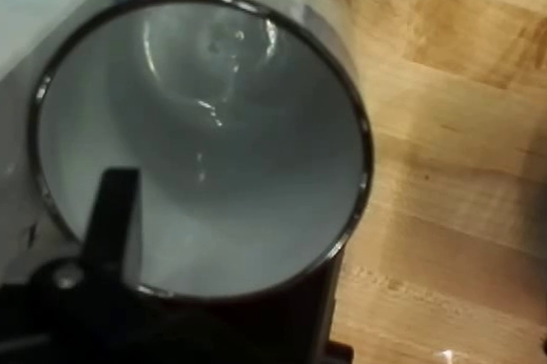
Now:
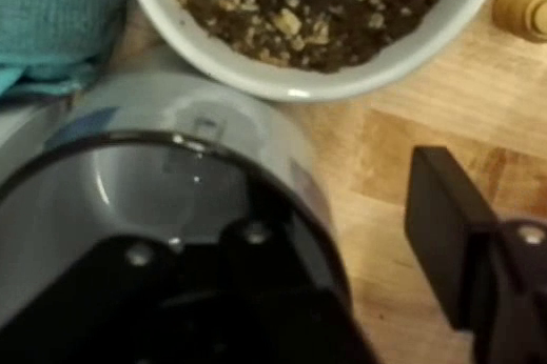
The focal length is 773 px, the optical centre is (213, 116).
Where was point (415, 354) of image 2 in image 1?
[456, 212]
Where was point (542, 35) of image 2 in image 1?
out of view
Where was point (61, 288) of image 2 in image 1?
on the gripper
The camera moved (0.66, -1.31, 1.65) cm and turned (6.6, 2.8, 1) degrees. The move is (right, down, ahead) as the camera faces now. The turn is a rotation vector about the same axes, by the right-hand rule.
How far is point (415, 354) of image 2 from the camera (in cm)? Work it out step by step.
Same point in image 1: (456, 212)
Lens distortion: small
Without the rotation = (456, 212) rotated by (-6.6, -2.8, -1) degrees = (422, 298)
Shift in y = 298 - 354 = -56 px
Pixels from centre = 298 - 116 = 182 px
Depth = (focal length × move down - pixels from centre × move ahead) / shift = (773 × (-1.31) - 182 × 1.65) / (-56) = (-1012.63 - 300.3) / (-56) = -1312.93 / (-56) = 23.4 cm
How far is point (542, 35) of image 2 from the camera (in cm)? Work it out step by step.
Same point in image 1: out of view, so can't triangulate
Depth by eye ≈ 18.7 cm
